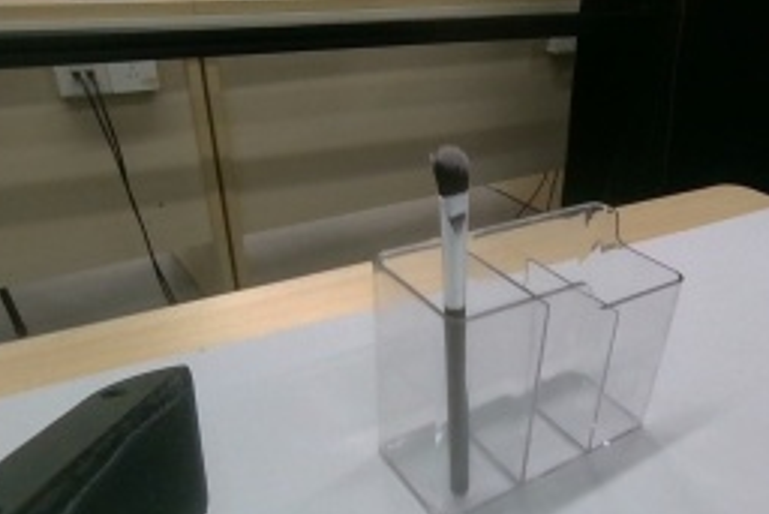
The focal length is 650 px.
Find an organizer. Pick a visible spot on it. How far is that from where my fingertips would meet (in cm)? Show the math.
Where the fingertips would meet: at (504, 389), depth ~ 11.4 cm
Organizer: at (569, 296), depth ~ 24.5 cm
Forward = object depth - fingertip depth = 24.5 - 11.4 = 13.1 cm
Right of the fingertips ~ 3.5 cm
Down from the fingertips ~ -2.6 cm
Total distance = sqrt(forward**2 + right**2 + down**2) = sqrt(13.1**2 + 3.5**2 + (-2.6)**2) = 13.8 cm
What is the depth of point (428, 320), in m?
0.229
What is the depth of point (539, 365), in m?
0.255
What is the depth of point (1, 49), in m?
0.796
